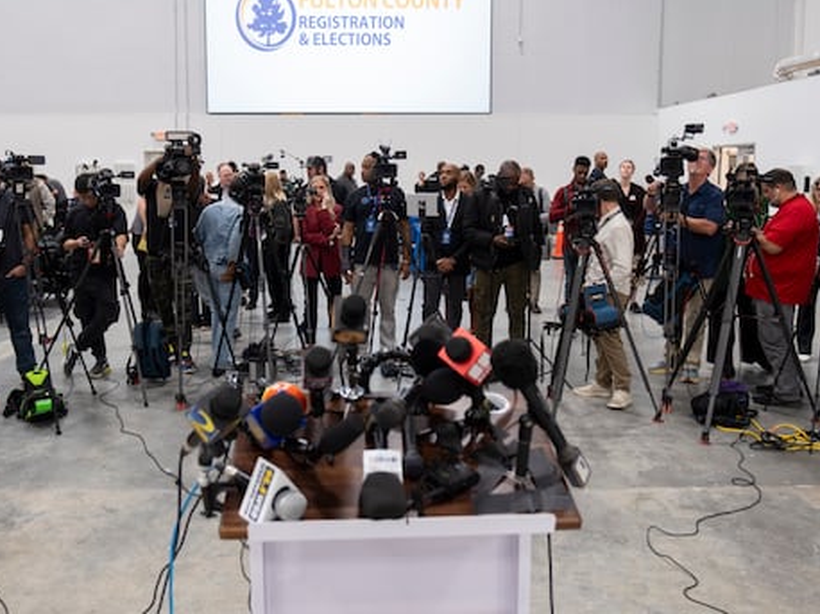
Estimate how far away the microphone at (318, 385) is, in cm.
212.9
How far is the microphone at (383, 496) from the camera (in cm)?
165.3
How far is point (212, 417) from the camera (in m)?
1.78
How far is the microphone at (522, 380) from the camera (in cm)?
179.0
